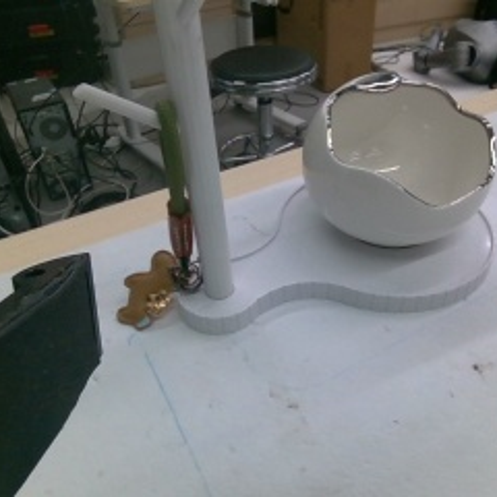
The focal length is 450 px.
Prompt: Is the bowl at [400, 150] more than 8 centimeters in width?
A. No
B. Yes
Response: B

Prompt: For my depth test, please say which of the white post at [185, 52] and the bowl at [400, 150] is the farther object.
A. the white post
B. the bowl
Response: B

